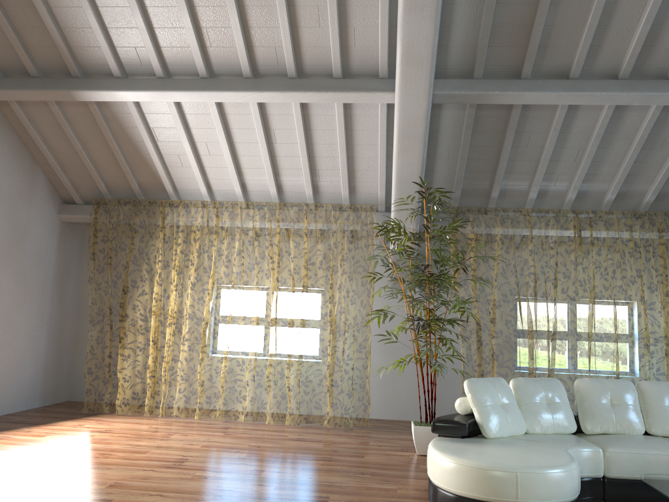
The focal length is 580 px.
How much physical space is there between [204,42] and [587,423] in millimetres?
4559

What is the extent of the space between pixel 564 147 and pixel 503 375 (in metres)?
6.67

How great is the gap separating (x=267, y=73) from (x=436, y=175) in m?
2.21

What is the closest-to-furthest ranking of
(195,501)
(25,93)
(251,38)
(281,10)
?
(195,501) < (281,10) < (251,38) < (25,93)

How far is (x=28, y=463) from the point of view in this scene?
4.36 meters

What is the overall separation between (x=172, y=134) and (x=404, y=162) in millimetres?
2588

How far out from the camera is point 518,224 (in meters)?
12.1

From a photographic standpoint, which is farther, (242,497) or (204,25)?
(204,25)

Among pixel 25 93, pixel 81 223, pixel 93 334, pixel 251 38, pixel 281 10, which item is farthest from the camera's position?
pixel 93 334

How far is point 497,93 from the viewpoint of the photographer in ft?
17.0

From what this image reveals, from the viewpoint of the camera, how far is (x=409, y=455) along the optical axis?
5.23 m

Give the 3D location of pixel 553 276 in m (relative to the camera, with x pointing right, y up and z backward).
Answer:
(4.42, -0.52, -11.73)

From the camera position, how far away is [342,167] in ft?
21.1

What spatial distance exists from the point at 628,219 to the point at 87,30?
403 inches

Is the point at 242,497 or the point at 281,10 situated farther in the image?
the point at 281,10

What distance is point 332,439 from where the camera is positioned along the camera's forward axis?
5.81 metres

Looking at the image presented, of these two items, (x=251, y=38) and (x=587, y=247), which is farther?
(x=587, y=247)

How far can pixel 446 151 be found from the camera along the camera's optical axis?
6.19 metres

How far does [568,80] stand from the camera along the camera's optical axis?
5.20 metres

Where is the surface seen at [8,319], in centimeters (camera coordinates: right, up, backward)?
(-362, -77, -644)

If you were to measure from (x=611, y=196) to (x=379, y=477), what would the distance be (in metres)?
4.17

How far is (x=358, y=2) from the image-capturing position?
4.83m

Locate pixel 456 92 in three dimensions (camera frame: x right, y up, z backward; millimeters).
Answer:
(1096, 1425, -5211)
